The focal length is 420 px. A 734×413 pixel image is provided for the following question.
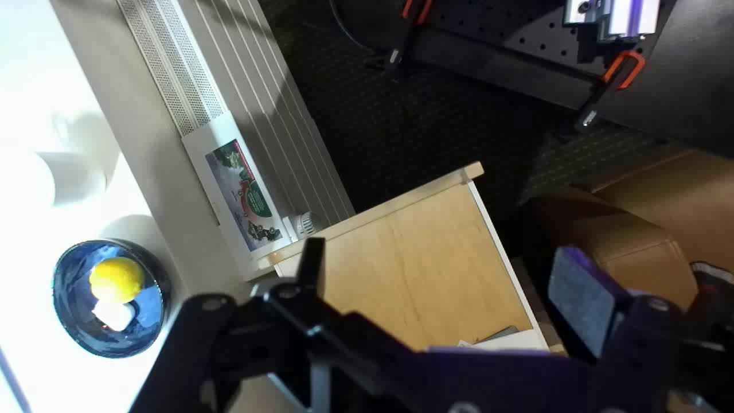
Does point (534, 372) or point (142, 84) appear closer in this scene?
point (534, 372)

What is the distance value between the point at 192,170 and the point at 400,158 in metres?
0.699

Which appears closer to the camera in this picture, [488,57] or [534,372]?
[534,372]

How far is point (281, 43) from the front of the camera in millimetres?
1361

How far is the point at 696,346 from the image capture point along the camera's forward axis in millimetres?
112

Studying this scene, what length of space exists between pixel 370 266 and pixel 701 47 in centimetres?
52.8

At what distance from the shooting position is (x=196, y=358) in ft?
0.289

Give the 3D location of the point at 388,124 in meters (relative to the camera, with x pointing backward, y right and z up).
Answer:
(-1.329, 0.068, 0.265)

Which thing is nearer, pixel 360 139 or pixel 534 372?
pixel 534 372

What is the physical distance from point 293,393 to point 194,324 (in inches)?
1.24

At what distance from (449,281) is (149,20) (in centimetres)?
71.2

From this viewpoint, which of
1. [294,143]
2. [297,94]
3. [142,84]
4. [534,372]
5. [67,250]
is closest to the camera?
[534,372]

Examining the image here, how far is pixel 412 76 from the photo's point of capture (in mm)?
1286

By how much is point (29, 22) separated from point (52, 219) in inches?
12.16

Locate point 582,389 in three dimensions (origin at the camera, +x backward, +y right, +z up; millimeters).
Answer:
(-84, 43, -36)

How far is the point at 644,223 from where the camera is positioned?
0.683 metres

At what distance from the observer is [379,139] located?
1.343 m

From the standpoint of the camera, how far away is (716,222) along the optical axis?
0.825 m

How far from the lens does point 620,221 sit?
0.726 meters

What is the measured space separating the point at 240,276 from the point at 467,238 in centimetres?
43.5

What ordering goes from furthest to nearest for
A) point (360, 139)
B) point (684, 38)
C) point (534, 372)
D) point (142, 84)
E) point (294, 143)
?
point (360, 139) > point (294, 143) > point (142, 84) > point (684, 38) > point (534, 372)

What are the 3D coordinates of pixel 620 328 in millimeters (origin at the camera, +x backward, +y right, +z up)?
(-98, 59, -28)

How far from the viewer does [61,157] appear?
1.916 feet
